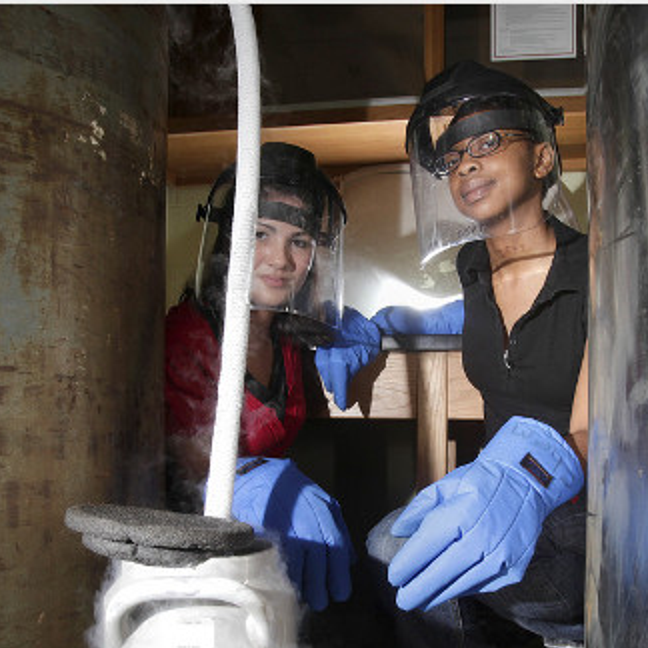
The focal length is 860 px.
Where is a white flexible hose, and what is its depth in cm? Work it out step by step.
Pixel: (237, 273)
Edges: (221, 517), (249, 9)
Size in pixels = √((249 - 221)² + (517 - 9)²) = 509 px
Physical size ≈ 65.5 cm
Depth = focal length × physical size / size in pixels = 860 × 65.5 / 509 = 110.7 cm
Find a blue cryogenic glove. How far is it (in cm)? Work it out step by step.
Pixel: (483, 517)
Edges: (397, 601), (563, 439)
Size in pixels = √((563 - 397)² + (601 - 439)²) = 232 px
Physical size ≈ 35.0 cm
Depth = focal length × physical size / size in pixels = 860 × 35.0 / 232 = 129.7 cm
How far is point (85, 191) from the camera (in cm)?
123.2
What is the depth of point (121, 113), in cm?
128.2
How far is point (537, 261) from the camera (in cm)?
180.4
